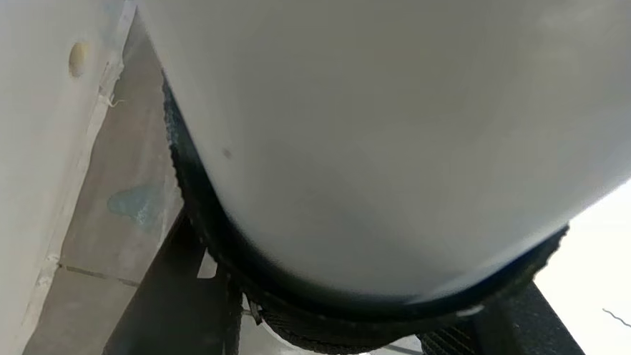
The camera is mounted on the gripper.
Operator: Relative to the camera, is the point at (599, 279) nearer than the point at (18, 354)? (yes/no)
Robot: no
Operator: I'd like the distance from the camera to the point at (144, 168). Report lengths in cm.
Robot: roughly 23.3 centimeters
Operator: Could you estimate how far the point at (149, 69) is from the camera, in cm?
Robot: roughly 24.5 centimeters
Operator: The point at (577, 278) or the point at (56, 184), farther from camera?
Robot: the point at (577, 278)
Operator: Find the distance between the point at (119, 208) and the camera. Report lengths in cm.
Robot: roughly 22.7 centimeters
